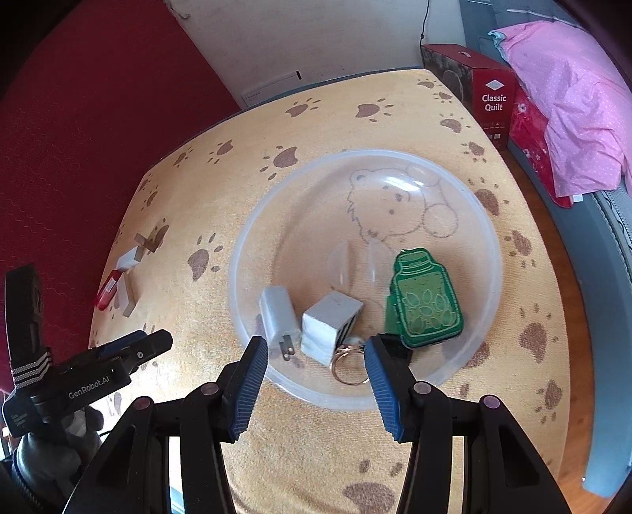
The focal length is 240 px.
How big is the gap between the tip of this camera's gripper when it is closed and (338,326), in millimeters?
39

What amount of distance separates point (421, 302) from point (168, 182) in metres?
0.527

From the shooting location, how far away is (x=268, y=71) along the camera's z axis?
1.067 m

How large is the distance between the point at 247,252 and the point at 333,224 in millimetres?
88

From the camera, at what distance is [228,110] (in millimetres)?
1137

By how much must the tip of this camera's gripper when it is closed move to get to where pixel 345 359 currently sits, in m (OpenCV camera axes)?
(0.021, 0.026, 0.053)

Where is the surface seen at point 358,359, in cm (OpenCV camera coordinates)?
(3.1, 6.2, 17.9)

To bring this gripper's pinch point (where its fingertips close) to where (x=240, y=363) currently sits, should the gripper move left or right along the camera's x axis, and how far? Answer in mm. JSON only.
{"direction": "left", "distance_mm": 33}

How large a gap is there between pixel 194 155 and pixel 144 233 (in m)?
0.193

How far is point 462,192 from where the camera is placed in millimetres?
165

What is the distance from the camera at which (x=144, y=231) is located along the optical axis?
0.385m

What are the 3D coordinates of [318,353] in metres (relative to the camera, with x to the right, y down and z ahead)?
(0.000, 0.058, 0.182)

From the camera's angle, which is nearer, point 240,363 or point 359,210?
point 240,363

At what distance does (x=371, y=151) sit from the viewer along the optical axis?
213mm

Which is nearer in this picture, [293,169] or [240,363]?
[240,363]

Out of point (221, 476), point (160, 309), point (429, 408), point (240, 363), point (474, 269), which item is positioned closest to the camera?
point (221, 476)

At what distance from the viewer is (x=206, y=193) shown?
0.338 m

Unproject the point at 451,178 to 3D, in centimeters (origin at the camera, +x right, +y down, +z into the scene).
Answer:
(11.4, -8.5, 17.2)

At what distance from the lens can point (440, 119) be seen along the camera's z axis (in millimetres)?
243

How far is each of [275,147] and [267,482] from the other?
41.0 cm

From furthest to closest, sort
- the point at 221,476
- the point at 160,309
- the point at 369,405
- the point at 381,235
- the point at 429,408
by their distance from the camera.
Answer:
the point at 160,309, the point at 381,235, the point at 369,405, the point at 429,408, the point at 221,476

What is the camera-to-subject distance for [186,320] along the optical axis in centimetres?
25.7

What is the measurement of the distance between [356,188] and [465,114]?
0.700 feet

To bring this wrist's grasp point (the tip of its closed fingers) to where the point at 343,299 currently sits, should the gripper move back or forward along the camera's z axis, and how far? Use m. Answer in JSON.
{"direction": "forward", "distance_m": 0.067}

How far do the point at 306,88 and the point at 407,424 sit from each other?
53.8 centimetres

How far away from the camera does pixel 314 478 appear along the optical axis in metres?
0.152

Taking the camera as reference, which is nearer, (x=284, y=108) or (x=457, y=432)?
(x=457, y=432)
